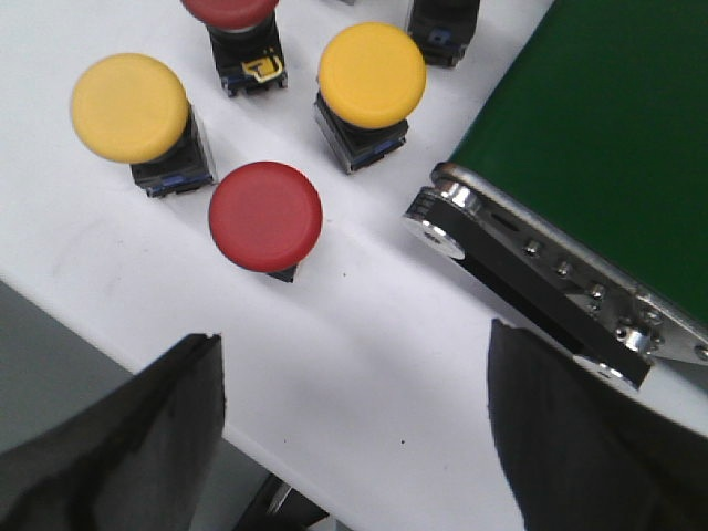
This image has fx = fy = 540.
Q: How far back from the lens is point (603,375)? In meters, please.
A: 0.23 meters.
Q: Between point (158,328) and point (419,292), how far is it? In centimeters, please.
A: 12 centimeters.
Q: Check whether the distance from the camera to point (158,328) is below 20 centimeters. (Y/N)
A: N.
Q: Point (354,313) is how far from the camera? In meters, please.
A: 0.26 meters.
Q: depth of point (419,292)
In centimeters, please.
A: 26 centimeters.
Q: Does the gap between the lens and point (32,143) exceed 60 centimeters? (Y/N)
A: N.
